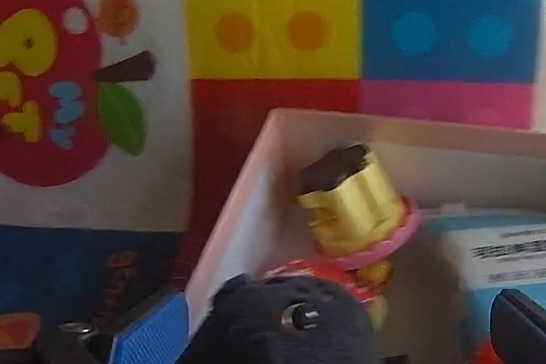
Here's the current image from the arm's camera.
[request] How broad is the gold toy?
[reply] 4.8 cm.
